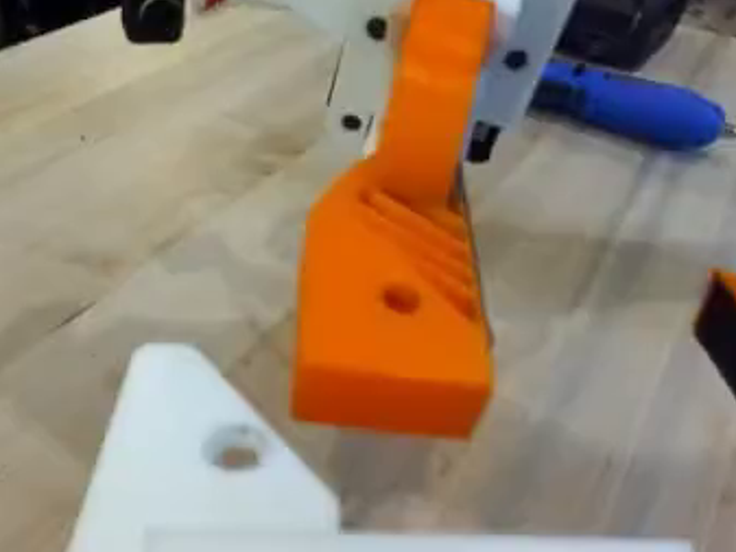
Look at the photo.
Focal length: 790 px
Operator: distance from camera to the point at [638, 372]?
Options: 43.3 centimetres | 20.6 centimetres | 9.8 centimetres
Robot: 43.3 centimetres
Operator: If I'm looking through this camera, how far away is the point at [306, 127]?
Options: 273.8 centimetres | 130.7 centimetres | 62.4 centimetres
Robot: 62.4 centimetres
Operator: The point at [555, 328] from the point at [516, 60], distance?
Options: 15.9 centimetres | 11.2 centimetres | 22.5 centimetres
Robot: 22.5 centimetres
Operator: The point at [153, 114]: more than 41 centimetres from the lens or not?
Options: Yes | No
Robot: Yes
